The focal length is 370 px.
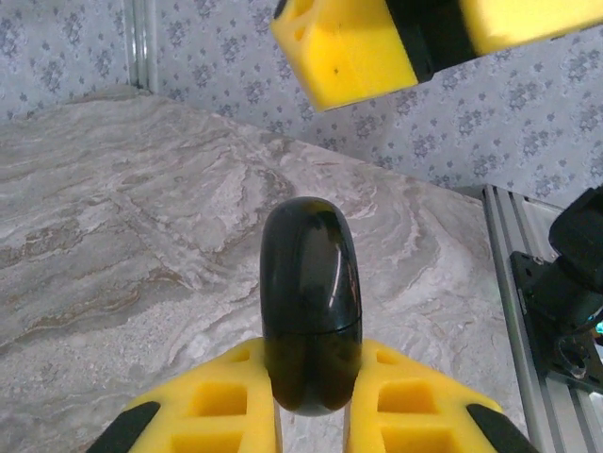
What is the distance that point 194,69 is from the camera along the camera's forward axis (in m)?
0.745

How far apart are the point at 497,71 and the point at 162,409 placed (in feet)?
2.251

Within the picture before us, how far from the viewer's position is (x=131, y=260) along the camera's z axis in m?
0.370

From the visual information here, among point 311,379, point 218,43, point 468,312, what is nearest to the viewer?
point 311,379

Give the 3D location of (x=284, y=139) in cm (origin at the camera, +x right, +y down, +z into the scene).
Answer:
(-3.9, -15.7, 66.2)

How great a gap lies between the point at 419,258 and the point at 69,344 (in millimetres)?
382

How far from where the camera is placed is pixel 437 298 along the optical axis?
0.419m

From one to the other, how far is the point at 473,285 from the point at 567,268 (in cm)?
9.9

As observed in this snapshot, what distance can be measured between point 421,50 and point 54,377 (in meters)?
0.316

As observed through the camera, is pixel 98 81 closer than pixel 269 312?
No

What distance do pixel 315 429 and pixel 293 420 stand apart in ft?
0.058

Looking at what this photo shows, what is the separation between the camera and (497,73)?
1.944 feet

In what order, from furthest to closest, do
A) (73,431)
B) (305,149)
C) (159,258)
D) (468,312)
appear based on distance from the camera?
(305,149)
(468,312)
(159,258)
(73,431)

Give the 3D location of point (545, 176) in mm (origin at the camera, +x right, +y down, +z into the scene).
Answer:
(430, -91, 656)

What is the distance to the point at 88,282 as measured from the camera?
33.8cm

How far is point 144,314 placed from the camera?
32.4 centimetres

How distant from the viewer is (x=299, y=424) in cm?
27.7

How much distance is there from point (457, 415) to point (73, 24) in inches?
30.12

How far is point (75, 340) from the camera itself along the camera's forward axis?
0.292 m

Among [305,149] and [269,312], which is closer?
[269,312]

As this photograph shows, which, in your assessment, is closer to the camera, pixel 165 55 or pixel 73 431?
pixel 73 431

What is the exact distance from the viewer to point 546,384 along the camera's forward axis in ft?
1.171

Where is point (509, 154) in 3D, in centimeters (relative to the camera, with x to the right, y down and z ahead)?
(36.2, -13.0, 65.4)
